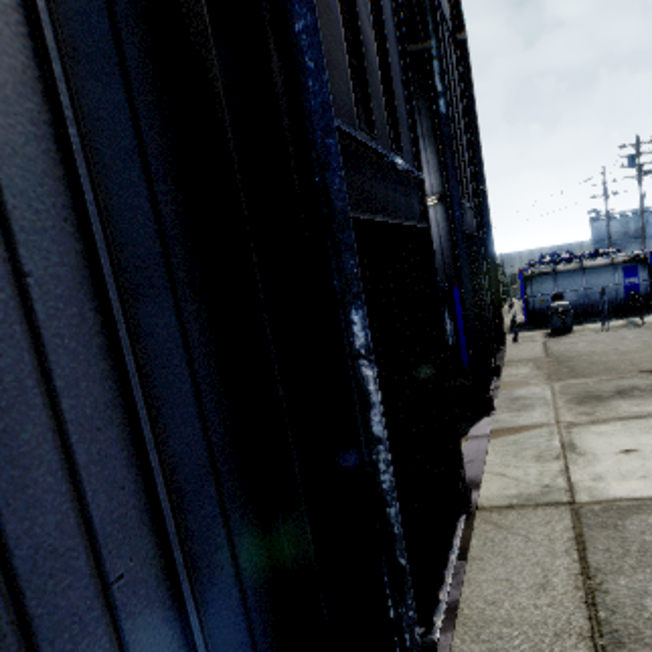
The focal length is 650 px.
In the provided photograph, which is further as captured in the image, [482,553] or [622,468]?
[622,468]

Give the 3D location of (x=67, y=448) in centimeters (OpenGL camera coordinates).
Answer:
(-86, -43, -225)

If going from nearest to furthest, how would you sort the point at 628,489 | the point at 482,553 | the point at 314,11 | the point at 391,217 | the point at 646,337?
the point at 314,11 < the point at 391,217 < the point at 482,553 < the point at 628,489 < the point at 646,337

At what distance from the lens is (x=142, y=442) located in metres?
2.64

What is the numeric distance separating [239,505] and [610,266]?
34.1 metres

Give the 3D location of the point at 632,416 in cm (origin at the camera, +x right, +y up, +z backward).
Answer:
(657, -195, -1309)

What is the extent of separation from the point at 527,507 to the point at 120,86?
333 inches

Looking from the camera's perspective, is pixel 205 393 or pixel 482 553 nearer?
pixel 205 393

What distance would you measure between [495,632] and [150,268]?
18.0 feet

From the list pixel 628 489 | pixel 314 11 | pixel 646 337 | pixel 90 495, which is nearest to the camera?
pixel 90 495

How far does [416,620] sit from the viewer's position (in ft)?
18.0

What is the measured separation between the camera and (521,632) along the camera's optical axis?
6.25 m

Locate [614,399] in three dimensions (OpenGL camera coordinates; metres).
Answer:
(6.87, -1.78, -14.64)

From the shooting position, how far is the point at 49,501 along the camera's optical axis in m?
2.13

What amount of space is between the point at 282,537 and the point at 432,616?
3925mm

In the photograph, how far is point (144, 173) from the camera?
3.01 m

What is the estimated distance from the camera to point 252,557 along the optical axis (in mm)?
3330

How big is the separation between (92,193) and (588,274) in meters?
34.5

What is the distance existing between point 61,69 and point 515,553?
295 inches

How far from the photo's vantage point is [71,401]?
7.59 feet

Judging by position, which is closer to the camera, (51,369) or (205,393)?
(51,369)

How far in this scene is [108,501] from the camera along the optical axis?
7.82 ft

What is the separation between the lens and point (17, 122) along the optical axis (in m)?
2.34
